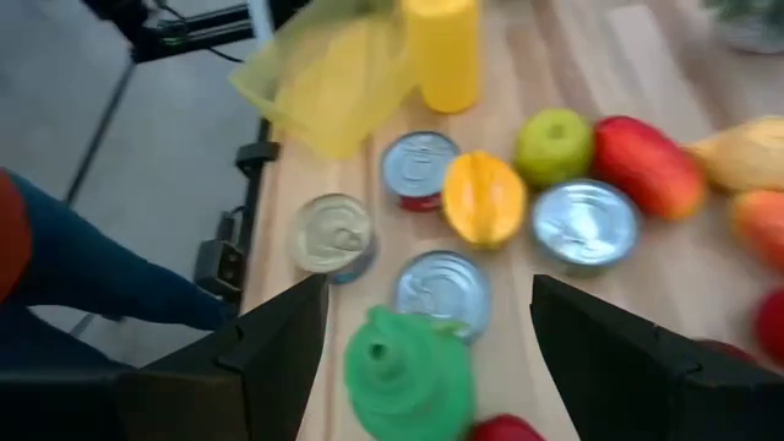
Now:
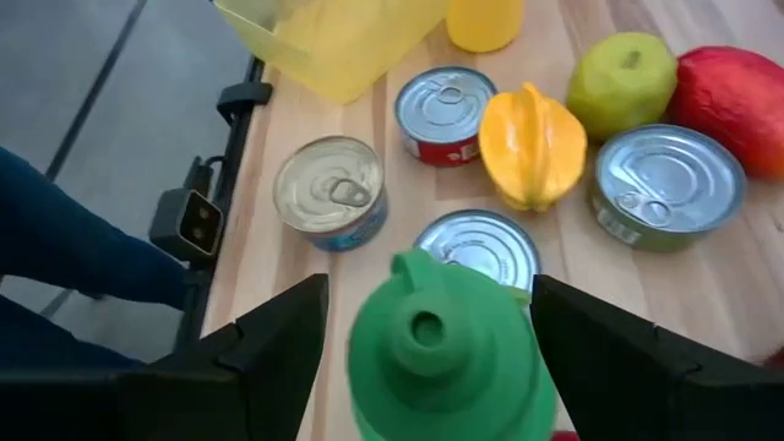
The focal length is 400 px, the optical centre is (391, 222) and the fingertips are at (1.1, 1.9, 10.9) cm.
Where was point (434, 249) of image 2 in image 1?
[412, 283]
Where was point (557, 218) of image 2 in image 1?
[508, 253]
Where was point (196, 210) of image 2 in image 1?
[227, 256]
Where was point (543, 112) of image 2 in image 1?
[489, 173]
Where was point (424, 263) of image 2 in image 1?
[385, 315]
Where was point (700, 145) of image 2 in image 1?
[609, 195]
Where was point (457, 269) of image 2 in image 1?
[404, 319]
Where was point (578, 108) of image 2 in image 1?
[520, 166]
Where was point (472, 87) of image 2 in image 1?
[440, 148]
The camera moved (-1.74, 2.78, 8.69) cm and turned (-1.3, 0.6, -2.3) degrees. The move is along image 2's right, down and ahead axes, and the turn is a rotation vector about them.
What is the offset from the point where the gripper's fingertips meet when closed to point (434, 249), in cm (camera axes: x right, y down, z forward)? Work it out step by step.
In image 1: (412, 283)
Lens distortion: small
Without the rotation = (412, 283) rotated by (1.3, -0.6, 2.3) degrees = (405, 274)
Shift in x = 405 − 434 = -29 px
Pixels from centre = 405 − 391 = 14 px
Depth = (focal length × move right − pixels from centre × move ahead) ÷ shift = (400 × (-1.74) − 14 × 8.69) ÷ (-29) = (-696 − 121.66) ÷ (-29) = -817.66 ÷ (-29) = 28.2 cm
Right of the camera = (x − centre x) × depth ÷ focal length = (434 − 391) × 28.2 ÷ 400 = 3.0 cm
Down from the camera = (y − centre y) × depth ÷ focal length = (249 − 222) × 28.2 ÷ 400 = 1.9 cm
From the fingertips = (right, down, depth) − fingertips = (3.0, 1.9, 28.2) − (1.1, 1.9, 10.9) = (1.9, 0.0, 17.3) cm
Between the fingers? no
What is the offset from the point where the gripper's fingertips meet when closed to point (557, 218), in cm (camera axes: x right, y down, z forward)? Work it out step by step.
In image 1: (508, 253)
Lens distortion: small
Without the rotation = (508, 253) rotated by (1.3, -0.6, 2.3) degrees = (502, 248)
Shift in x = 502 − 557 = -55 px
Pixels from centre = 502 − 391 = 111 px
Depth = (focal length × move right − pixels from centre × move ahead) ÷ shift = (400 × (-1.74) − 111 × 8.69) ÷ (-55) = (-696 − 964.59) ÷ (-55) = -1660.59 ÷ (-55) = 30.2 cm
Right of the camera ≈ 12.7 cm
Down from the camera ≈ -0.3 cm
From the fingertips = (right, down, depth) − fingertips = (12.7, -0.3, 30.2) − (1.1, 1.9, 10.9) = (11.6, -2.2, 19.3) cm
Between the fingers? no
